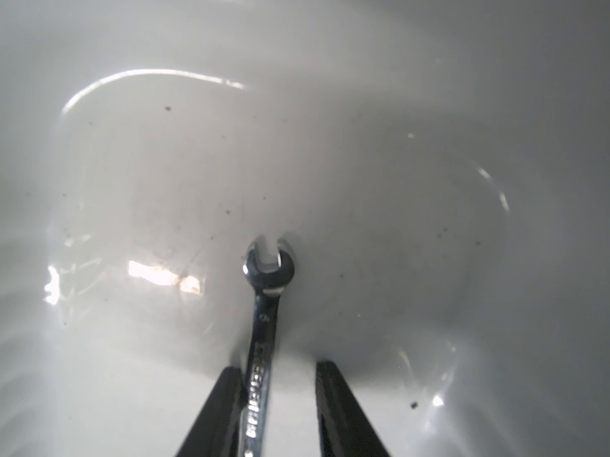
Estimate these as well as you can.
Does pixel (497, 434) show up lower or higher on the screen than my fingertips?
lower

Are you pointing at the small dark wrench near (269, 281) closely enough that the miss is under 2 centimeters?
no

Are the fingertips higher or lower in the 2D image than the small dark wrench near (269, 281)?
lower

